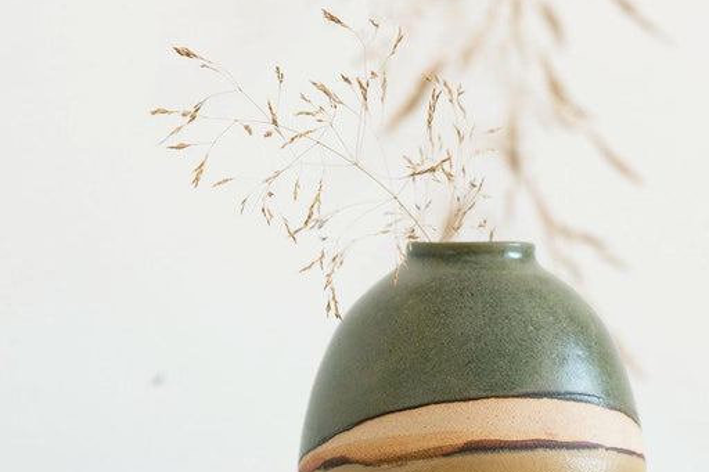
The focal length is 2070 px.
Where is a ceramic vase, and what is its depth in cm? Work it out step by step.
Location: (470, 425)
Edges: (303, 439), (636, 414)
Size in pixels = sqrt((636 - 303)^2 + (439 - 414)^2) = 334 px
True size ≈ 7.7 cm
Depth = focal length * true size / size in pixels = 2070 * 7.7 / 334 = 47.7 cm
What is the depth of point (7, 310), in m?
0.64
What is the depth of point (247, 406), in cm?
68.4
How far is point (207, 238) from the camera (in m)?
0.67
